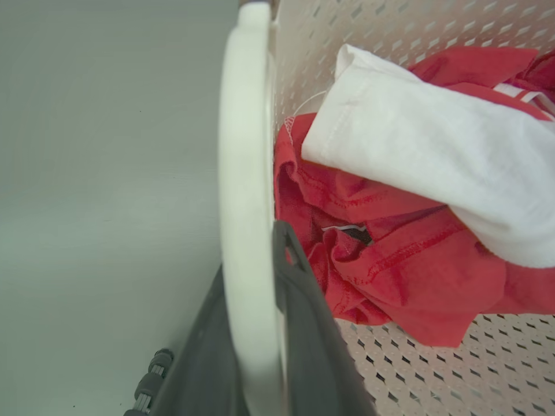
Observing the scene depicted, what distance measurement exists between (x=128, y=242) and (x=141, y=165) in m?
0.094

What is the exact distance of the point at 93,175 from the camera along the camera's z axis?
0.321 m

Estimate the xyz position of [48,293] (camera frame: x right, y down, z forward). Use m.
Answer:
(-0.264, 0.098, 0.300)

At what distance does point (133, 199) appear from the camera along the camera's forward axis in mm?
326

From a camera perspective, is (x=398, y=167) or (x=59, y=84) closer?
(x=398, y=167)

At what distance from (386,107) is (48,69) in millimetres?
393

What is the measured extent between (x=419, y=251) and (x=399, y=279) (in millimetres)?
19

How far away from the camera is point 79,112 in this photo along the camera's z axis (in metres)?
0.325

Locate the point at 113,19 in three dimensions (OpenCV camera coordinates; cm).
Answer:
(-20.0, -23.1, 33.5)

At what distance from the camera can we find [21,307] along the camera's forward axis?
29.4 cm

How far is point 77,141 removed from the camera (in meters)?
0.322

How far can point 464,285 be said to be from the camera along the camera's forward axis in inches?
5.64

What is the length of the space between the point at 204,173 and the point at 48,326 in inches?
9.96

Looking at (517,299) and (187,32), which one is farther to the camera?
(187,32)

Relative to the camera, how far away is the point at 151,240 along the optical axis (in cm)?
32.3

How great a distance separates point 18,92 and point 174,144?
0.637ft

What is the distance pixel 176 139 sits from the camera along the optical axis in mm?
341

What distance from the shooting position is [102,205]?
0.319 meters

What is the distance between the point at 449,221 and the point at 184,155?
28.8 cm

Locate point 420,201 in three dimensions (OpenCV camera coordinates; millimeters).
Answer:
(71, -3, 145)
